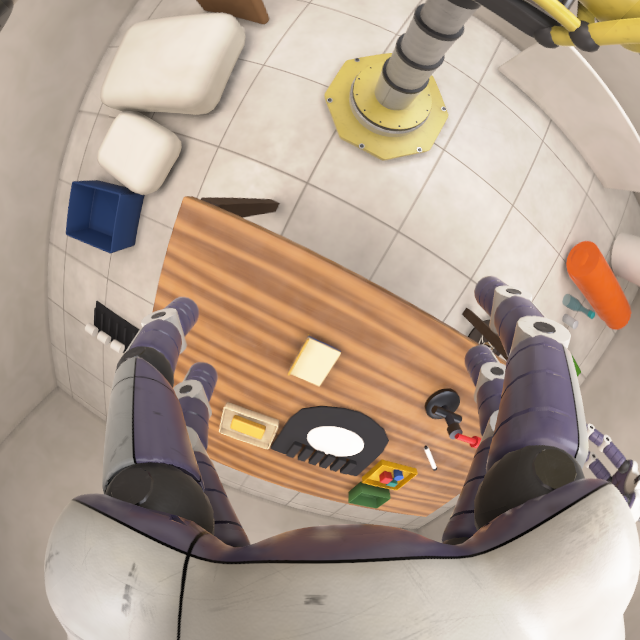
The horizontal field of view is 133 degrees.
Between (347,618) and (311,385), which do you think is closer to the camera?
(347,618)

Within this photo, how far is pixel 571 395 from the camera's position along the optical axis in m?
0.056

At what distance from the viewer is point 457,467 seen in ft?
2.716

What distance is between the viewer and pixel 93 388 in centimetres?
185.6

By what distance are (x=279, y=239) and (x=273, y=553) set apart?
1.806 ft

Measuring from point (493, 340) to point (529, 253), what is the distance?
2.176 feet

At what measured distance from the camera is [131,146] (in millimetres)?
913

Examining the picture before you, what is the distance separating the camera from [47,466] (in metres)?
1.271

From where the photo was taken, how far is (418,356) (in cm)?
63.6

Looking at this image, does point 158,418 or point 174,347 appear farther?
point 174,347

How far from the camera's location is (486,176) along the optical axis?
3.649ft

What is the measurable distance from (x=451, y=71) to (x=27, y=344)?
350.6 centimetres

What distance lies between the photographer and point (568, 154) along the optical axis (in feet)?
3.162

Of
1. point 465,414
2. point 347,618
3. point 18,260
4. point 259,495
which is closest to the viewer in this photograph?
point 347,618

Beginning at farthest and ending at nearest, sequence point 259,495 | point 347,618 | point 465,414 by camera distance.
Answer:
point 259,495, point 465,414, point 347,618

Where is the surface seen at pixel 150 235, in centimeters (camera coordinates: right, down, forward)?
(-96.7, -48.2, 131.3)

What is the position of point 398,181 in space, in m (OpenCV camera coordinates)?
(0.377, -0.665, 1.170)

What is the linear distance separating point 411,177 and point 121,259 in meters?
1.718

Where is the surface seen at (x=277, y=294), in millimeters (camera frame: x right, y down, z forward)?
(-92, -55, 587)

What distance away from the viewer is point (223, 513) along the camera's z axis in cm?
9.5

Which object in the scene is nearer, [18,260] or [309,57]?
[309,57]

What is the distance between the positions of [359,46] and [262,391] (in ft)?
5.224

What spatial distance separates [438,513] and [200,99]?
402.3cm
